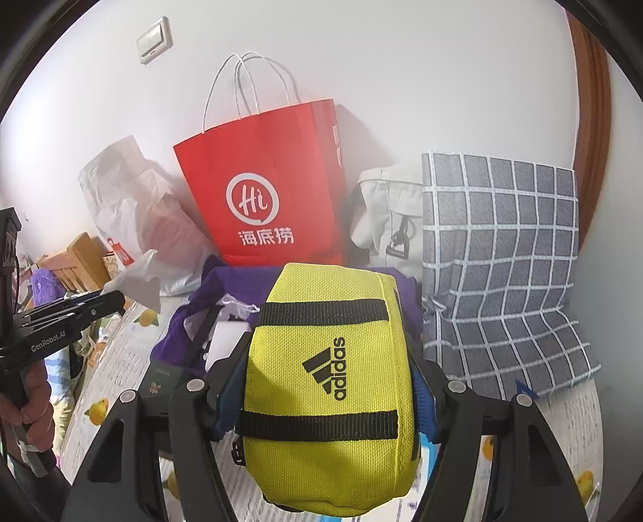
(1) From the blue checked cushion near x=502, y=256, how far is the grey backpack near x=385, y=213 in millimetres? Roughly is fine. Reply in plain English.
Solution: The distance is about 170 millimeters.
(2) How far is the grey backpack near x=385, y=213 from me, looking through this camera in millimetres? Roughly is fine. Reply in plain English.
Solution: 330 millimeters or so.
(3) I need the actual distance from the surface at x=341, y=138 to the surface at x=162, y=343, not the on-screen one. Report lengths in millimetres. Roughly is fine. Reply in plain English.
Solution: Around 438 millimeters, point to point.
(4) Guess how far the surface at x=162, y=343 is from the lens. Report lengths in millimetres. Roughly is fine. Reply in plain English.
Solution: That's 316 millimeters.
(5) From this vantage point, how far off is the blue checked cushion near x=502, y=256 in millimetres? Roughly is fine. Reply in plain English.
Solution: The depth is 250 millimeters.
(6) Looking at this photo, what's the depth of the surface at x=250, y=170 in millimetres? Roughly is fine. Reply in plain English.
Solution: I'd say 305 millimeters.
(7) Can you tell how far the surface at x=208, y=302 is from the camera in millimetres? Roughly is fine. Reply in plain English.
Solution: Roughly 399 millimeters.
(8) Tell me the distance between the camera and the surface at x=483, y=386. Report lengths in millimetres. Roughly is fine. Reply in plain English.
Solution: Roughly 212 millimeters.
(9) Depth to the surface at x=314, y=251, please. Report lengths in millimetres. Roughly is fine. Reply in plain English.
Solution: It's about 379 millimeters away.
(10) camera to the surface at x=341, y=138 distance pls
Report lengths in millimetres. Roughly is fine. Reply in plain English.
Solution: The surface at x=341, y=138 sits about 363 millimeters away.
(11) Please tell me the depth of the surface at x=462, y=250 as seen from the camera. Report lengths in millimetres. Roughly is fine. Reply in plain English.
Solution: Close to 252 millimeters.
